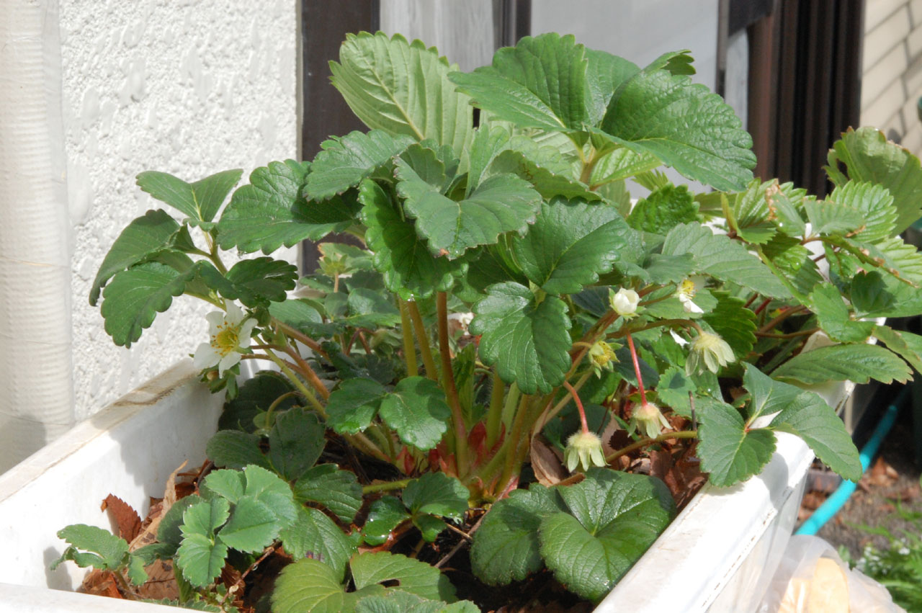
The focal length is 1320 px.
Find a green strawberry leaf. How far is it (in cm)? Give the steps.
Location: (681, 128)
Edges: (616, 93), (753, 167)
Span in the image = sqrt((753 - 616)**2 + (167 - 93)**2) = 156 px
True span ~ 7.0 cm
Distance from the camera = focal length * true span / span in the image = 1320 * 7.0 / 156 = 59.2 cm
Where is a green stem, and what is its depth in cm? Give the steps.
Location: (450, 385)
Edges: (437, 293), (464, 474)
Span in the image = sqrt((464 - 437)**2 + (474 - 293)**2) = 183 px
True span ~ 8.8 cm
Distance from the camera = focal length * true span / span in the image = 1320 * 8.8 / 183 = 63.5 cm
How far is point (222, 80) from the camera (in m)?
1.03
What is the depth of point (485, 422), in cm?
67.5
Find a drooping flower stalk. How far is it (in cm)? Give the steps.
Location: (636, 369)
Edges: (629, 332), (645, 404)
Span in the image = sqrt((645 - 629)**2 + (404 - 332)**2) = 74 px
True span ~ 3.4 cm
Distance from the camera = focal length * true span / span in the image = 1320 * 3.4 / 74 = 60.6 cm
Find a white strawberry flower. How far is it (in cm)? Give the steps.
Location: (225, 339)
Edges: (207, 368), (240, 310)
Span in the image = sqrt((240 - 207)**2 + (368 - 310)**2) = 67 px
True span ~ 3.3 cm
Distance from the camera = focal length * true span / span in the image = 1320 * 3.3 / 67 = 65.0 cm
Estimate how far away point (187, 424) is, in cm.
68.1
